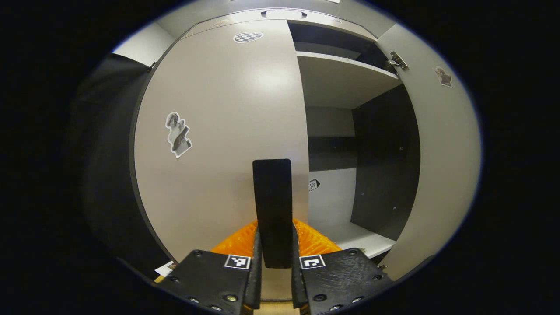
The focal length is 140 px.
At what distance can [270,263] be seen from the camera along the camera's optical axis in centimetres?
10.6

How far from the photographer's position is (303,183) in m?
0.152

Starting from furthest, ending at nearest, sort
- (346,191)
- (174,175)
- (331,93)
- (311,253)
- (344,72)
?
(346,191)
(331,93)
(344,72)
(174,175)
(311,253)

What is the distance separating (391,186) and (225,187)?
35.2cm

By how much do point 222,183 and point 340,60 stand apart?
28.2 cm

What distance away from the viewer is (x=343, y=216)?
17.27 inches

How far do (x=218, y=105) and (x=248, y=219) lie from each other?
0.508ft

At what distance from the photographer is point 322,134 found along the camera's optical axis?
16.61 inches

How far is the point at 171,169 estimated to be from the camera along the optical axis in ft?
0.443

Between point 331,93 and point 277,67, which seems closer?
point 277,67

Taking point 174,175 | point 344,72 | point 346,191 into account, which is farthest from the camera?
point 346,191

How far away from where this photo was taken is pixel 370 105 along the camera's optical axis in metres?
0.310

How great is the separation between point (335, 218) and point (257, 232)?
434 millimetres

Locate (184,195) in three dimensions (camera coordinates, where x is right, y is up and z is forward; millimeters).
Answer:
(-116, -49, 138)

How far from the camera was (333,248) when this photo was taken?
7.0 cm

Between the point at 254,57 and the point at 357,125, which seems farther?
the point at 357,125

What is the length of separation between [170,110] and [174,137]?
0.146 ft

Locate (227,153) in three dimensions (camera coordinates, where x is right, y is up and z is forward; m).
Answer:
(-0.055, 0.008, 0.143)

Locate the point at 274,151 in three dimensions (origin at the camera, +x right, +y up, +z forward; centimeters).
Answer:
(-0.5, 1.1, 14.8)

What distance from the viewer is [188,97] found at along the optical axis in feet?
0.446

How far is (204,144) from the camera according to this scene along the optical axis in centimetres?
13.9

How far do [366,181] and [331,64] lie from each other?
36.6cm

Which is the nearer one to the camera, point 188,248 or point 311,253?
point 311,253
